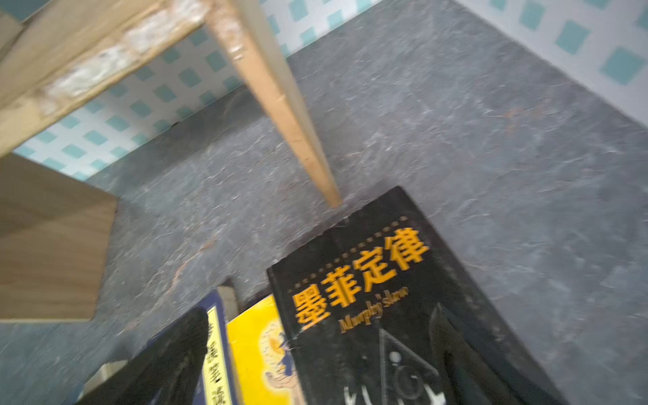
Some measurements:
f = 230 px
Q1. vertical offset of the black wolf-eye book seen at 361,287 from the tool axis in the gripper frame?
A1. 5.7 cm down

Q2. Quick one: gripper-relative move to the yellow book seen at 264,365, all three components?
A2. 4.6 cm to the left, 12.8 cm down and 5.3 cm forward

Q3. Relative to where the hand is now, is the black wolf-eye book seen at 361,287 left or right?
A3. Right

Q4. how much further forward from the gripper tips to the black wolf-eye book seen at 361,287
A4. 6.9 cm

